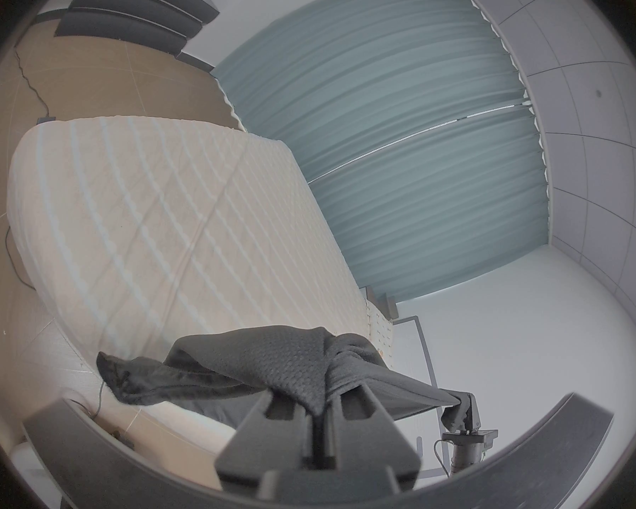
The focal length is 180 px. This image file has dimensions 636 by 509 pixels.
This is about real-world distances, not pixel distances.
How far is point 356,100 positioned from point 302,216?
1187 mm

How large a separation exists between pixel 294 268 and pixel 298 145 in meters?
1.321

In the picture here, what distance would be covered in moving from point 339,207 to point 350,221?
174 millimetres

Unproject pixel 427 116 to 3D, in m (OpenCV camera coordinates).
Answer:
(0.937, -1.171, 1.196)

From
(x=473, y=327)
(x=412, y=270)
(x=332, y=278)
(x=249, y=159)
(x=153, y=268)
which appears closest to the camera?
(x=153, y=268)

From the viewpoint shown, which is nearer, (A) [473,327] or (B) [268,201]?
(B) [268,201]

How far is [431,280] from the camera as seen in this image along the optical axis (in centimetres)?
191.4

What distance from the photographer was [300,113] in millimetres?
1402

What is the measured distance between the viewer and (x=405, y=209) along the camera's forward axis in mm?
1616

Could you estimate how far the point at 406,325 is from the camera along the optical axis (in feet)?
5.716

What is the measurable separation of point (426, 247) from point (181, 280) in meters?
1.999

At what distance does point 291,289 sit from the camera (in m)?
0.678

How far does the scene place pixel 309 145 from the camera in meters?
1.516

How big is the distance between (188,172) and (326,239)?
1001 mm

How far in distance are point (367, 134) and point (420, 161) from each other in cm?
52.4

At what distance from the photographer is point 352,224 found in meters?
1.790

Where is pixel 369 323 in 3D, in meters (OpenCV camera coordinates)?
(0.447, 0.599, 1.521)

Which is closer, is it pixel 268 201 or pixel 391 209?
pixel 268 201

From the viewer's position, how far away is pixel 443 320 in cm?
156.7

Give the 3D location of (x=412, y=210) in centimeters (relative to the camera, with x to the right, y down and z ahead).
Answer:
(89.3, -41.2, 160.7)

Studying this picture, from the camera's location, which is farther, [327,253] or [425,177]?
[425,177]

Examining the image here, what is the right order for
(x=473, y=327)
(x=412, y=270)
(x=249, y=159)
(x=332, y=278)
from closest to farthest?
(x=249, y=159)
(x=332, y=278)
(x=473, y=327)
(x=412, y=270)

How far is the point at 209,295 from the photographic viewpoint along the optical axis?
36.5cm
